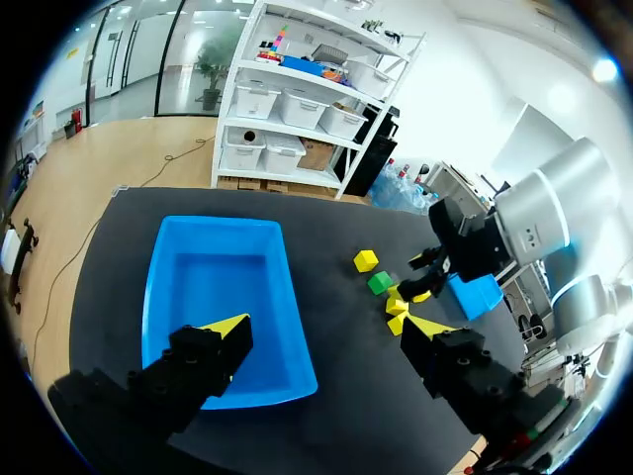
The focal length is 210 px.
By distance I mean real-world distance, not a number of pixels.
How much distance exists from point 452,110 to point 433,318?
256.5 centimetres

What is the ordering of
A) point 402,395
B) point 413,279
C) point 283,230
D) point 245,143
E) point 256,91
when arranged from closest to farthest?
point 402,395, point 283,230, point 413,279, point 256,91, point 245,143

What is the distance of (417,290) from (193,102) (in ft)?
10.36

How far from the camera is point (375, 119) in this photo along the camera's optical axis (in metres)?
1.51

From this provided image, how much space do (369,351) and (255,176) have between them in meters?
1.51

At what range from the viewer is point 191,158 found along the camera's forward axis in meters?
1.49

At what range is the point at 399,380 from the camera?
26.8 centimetres

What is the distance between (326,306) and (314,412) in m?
0.17

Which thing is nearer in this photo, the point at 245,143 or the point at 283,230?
the point at 283,230

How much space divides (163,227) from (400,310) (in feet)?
1.28

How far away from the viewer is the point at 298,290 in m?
0.32

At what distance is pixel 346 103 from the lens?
1.63 m

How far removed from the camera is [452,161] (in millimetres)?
2363

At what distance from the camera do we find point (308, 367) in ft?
0.59

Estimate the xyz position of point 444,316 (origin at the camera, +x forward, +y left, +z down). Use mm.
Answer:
(404, -273, 171)

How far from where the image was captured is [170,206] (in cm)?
31.0

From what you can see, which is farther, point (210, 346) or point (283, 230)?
point (283, 230)

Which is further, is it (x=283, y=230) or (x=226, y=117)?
(x=226, y=117)

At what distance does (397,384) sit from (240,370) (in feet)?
0.77

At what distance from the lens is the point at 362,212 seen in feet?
1.79

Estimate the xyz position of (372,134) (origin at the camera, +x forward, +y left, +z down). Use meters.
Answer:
(1.497, -0.373, -0.872)

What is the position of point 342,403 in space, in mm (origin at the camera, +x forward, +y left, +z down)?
(219, -22, 217)

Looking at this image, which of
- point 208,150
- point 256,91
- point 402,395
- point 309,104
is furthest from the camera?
point 208,150
